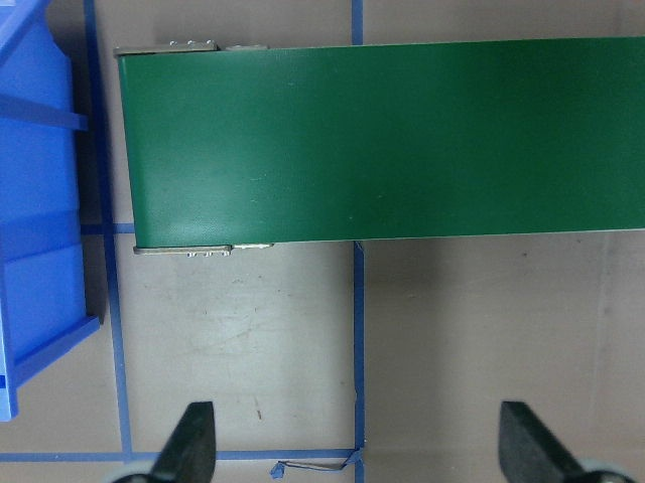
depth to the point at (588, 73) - 0.360 metres
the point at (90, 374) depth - 0.466 metres
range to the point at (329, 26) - 0.418 metres
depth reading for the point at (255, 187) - 0.370 metres
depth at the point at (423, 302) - 0.456 metres
